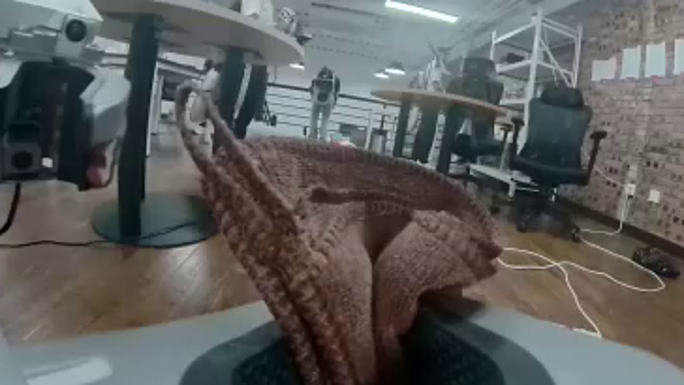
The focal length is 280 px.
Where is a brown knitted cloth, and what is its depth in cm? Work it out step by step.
Pixel: (339, 233)
Opposite edges: (247, 269), (431, 171)
Apparent size = √((431 - 247)² + (269 - 171)²) = 208 px
Actual size ≈ 6.8 cm
Distance = focal length · actual size / apparent size = 280 · 6.8 / 208 = 9.2 cm
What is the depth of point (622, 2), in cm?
196.0
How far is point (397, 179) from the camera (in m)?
0.098
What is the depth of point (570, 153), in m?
1.853
